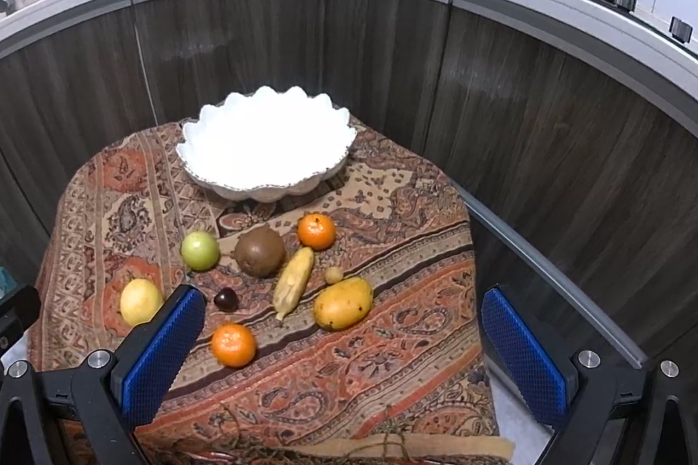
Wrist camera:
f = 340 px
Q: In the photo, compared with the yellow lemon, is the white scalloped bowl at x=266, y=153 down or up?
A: up
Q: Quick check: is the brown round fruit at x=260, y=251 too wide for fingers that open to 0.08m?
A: no
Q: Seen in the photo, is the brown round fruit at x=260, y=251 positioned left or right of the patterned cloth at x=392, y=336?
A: left
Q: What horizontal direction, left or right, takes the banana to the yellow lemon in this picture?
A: left
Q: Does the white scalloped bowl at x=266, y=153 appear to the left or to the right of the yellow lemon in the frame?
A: right
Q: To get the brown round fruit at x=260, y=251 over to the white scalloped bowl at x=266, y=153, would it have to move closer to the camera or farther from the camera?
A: farther
